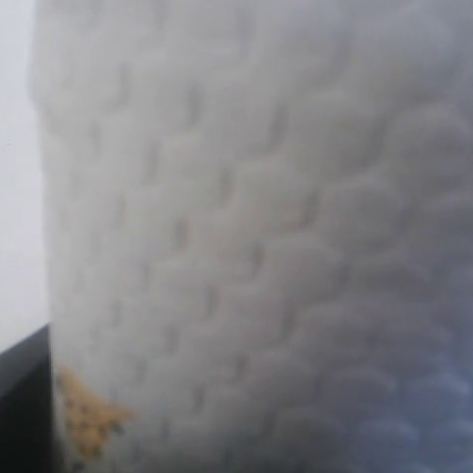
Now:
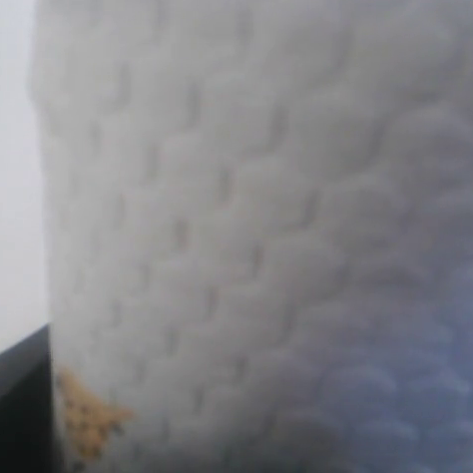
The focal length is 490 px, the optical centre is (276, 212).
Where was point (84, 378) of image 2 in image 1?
moved
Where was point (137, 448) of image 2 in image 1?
on the gripper
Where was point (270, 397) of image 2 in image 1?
moved
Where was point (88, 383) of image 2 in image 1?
moved
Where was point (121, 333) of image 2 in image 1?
moved
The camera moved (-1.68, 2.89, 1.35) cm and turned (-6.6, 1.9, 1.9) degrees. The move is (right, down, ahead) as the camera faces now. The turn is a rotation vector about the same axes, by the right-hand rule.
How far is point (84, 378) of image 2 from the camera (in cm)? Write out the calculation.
Match in image 1: it moved, so can't triangulate
Estimated depth ≈ 6.7 cm
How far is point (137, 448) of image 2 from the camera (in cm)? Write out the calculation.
Match in image 1: it moves with the camera, so can't triangulate
Estimated depth ≈ 5.3 cm
